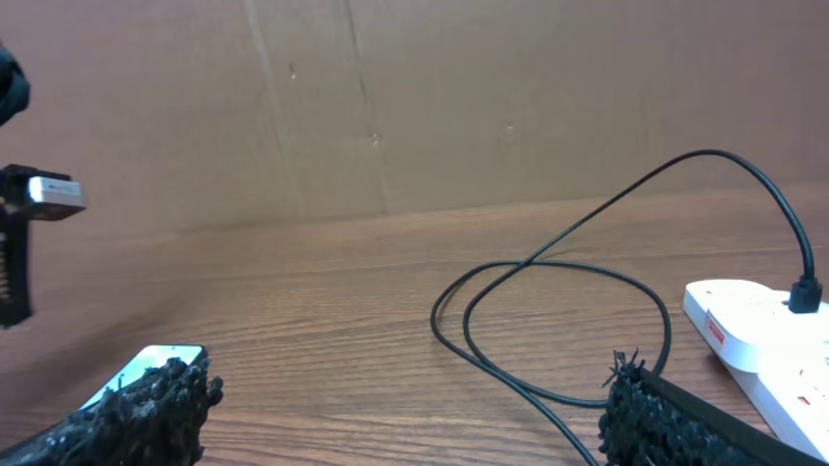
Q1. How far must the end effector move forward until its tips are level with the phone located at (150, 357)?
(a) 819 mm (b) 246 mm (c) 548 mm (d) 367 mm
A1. b

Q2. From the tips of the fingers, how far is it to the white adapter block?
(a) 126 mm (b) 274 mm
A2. b

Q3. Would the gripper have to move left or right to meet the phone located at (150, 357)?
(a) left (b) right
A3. a

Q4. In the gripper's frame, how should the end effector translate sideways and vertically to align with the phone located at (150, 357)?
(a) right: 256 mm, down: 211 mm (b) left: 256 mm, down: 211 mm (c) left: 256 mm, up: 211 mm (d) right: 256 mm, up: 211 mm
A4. b

